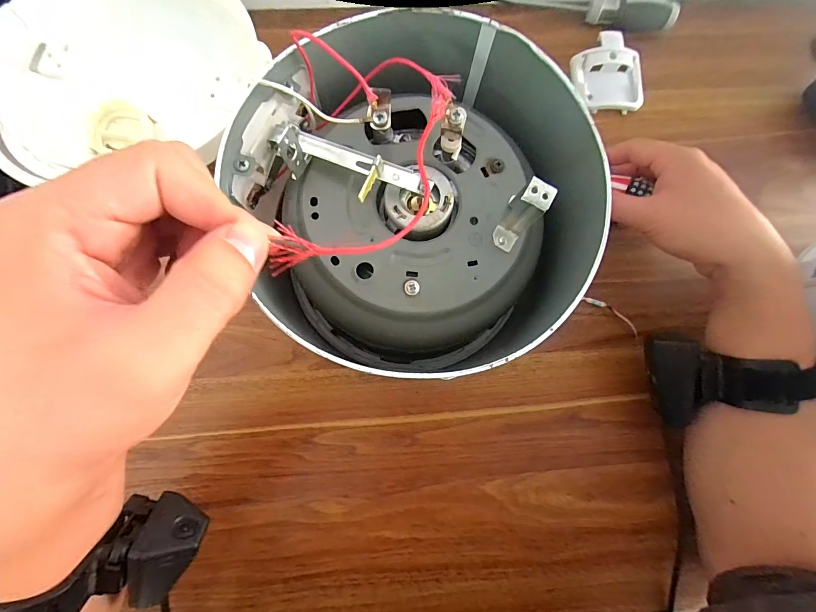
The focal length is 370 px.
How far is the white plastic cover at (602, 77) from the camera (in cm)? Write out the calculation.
Edges: (606, 30), (606, 110)
Real size ≈ 8.3 cm
Apparent size = 110 − 30 = 80 px
Distance from the camera = focal length × real size / apparent size = 370 × 8.3 / 80 = 38.4 cm
